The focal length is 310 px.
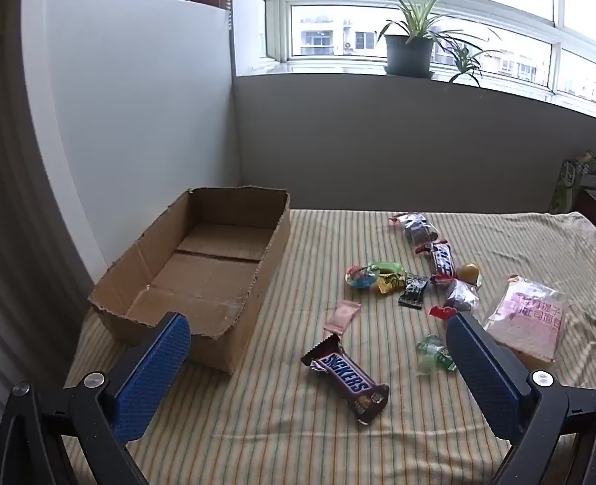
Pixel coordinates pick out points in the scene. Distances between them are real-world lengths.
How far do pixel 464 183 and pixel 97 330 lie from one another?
99.1cm

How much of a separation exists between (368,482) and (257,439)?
0.310ft

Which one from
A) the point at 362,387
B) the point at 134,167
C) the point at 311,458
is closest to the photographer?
the point at 311,458

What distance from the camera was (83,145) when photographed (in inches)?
11.46

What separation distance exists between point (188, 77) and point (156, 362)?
0.60 m

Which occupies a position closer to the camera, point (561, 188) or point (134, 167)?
point (134, 167)

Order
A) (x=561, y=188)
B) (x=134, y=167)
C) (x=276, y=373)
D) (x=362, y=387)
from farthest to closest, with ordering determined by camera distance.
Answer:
1. (x=561, y=188)
2. (x=134, y=167)
3. (x=276, y=373)
4. (x=362, y=387)

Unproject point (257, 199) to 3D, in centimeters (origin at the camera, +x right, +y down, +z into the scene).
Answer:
(-5.9, -6.3, 44.6)

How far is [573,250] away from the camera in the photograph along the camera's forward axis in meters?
0.36

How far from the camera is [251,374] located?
26.8 cm

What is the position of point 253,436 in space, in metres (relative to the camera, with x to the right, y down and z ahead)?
(-0.039, 0.161, 0.216)

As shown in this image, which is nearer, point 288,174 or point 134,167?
point 134,167

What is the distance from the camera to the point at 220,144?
73.7 cm

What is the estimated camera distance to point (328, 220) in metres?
0.48

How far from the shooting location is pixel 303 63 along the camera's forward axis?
1.30m

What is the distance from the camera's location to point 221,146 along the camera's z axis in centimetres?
74.5

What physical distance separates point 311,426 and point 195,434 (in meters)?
0.10

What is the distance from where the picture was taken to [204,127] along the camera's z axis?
637 millimetres

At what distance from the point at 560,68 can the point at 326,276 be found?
196.4 cm

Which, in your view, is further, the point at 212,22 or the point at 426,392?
the point at 212,22

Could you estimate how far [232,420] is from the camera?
0.749 ft

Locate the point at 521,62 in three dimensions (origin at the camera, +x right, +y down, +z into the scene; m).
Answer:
(1.238, -0.991, 1.144)

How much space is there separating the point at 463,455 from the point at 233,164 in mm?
847
